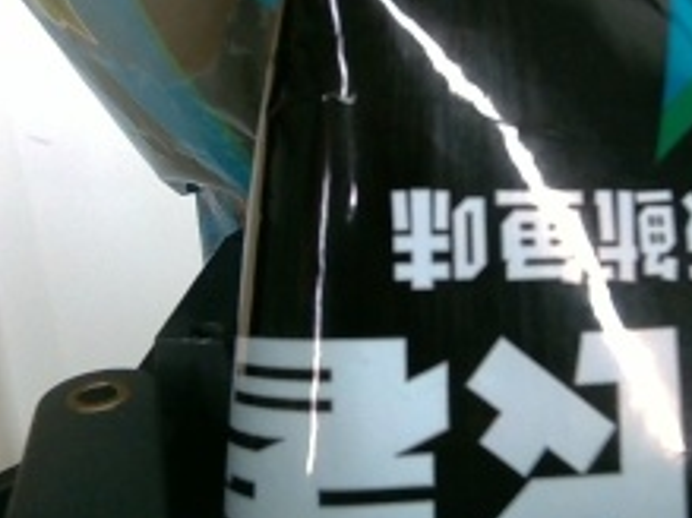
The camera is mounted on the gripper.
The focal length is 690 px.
Question: Quick one: depth of pixel (633,187)? Use inches.
Answer: Estimated at 2.3 inches.

Question: Quick one: depth of pixel (582,77)? Use inches.
Answer: Estimated at 2.3 inches.

Question: Quick one: depth of pixel (627,228)? Use inches.
Answer: Estimated at 2.3 inches.

Question: Quick one: depth of pixel (153,48)? Use inches.
Answer: Estimated at 3.4 inches.

Question: Quick one: depth of pixel (45,440)? Use inches.
Answer: Estimated at 2.8 inches.

Question: Quick one: depth of pixel (311,440)? Use inches.
Answer: Estimated at 2.3 inches.

Question: Give an estimate of the distance between pixel (153,48) and pixel (390,279). Use inches.
Answer: I'd say 1.9 inches.

Question: How far into the scene is pixel (390,279), counting from the camera? Use inches.
Answer: I'd estimate 2.3 inches.

